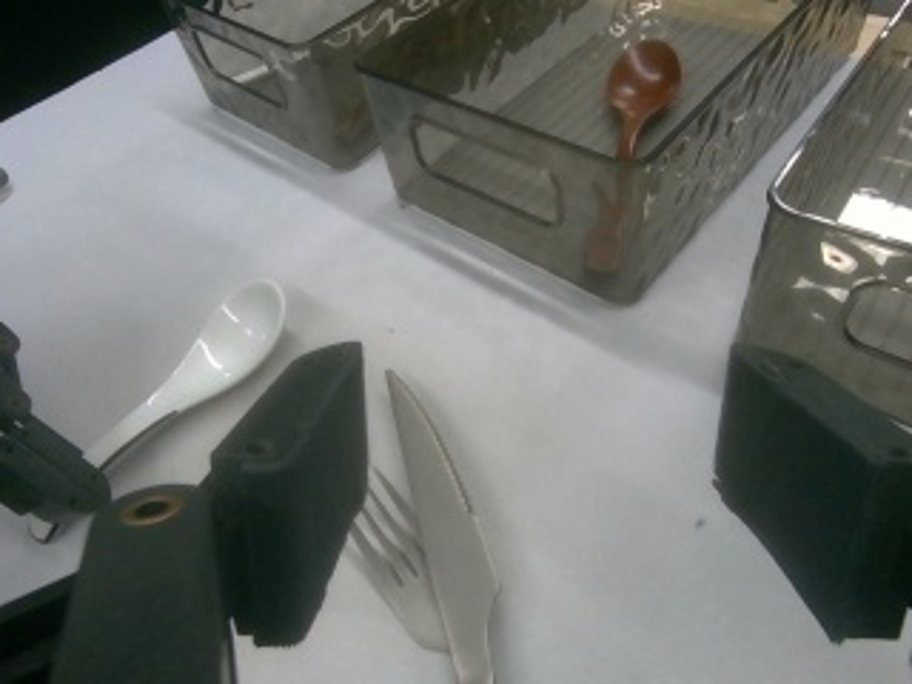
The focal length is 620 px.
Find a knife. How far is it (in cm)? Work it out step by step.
Position in the image: (460, 565)
Edges: (419, 532), (475, 518)
Size in pixels = sqrt((475 - 419)^2 + (532 - 518)^2) = 58 px
Physical size ≈ 2.0 cm
Depth = focal length * physical size / size in pixels = 620 * 2.0 / 58 = 21.4 cm
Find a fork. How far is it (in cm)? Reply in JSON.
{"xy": [391, 568], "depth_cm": 21.4}
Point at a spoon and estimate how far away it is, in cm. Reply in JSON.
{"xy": [240, 332], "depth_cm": 28.0}
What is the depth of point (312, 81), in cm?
31.7
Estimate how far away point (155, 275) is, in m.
0.33
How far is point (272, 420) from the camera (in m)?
0.08
